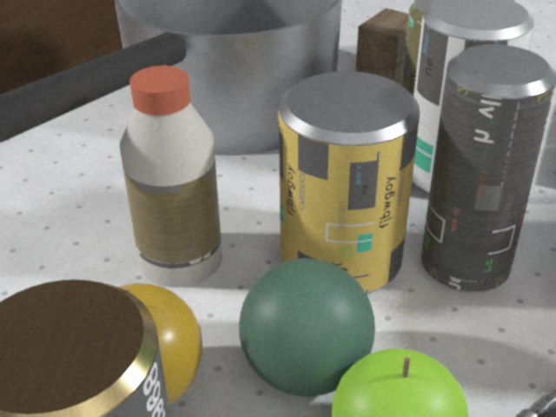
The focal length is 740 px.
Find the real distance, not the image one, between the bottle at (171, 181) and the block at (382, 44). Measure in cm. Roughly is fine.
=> 28cm
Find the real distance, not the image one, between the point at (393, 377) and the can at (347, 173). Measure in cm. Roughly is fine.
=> 11cm
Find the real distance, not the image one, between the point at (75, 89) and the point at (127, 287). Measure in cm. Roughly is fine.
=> 13cm
